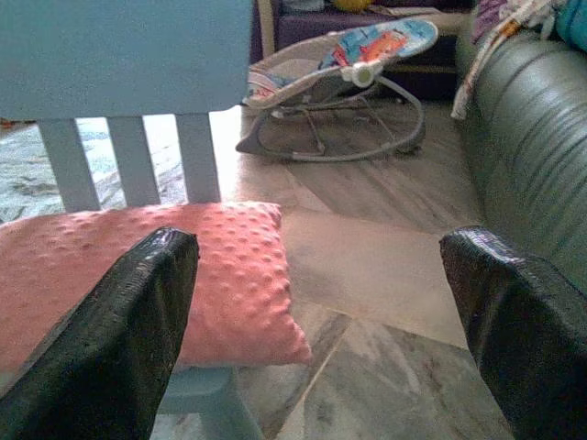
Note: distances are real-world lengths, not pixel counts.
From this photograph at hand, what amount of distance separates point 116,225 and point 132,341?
1.318 ft

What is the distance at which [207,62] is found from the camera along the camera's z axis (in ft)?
1.440

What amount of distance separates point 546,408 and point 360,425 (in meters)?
0.607

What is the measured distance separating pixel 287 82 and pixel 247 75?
2.867ft

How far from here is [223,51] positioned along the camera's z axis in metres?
0.434

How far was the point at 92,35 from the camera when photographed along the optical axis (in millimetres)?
420

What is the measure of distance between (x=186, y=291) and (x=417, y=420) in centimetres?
62.6

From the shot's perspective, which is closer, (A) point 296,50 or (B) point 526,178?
(B) point 526,178

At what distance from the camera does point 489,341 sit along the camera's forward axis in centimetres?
8.0

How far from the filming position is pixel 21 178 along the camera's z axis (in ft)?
3.857

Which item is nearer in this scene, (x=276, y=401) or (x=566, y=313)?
(x=566, y=313)

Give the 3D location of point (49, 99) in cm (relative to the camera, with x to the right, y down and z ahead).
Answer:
(-29.1, -14.0, 45.1)

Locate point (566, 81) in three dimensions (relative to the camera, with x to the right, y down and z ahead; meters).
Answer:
(0.429, -0.209, 0.582)

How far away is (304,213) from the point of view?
3.194 feet

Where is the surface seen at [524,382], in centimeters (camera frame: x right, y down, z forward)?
(4.4, 3.1, 7.0)

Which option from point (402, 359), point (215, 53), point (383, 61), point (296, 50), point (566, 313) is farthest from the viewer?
point (296, 50)

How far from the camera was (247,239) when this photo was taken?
1.362 feet

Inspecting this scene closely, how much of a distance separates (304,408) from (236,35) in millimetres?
564

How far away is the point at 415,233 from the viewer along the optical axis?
0.900 metres

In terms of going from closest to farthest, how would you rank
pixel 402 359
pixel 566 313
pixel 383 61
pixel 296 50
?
pixel 566 313 → pixel 402 359 → pixel 383 61 → pixel 296 50

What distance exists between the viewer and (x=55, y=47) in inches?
16.72

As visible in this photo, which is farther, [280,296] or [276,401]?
[276,401]

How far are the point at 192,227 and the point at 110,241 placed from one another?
86 mm
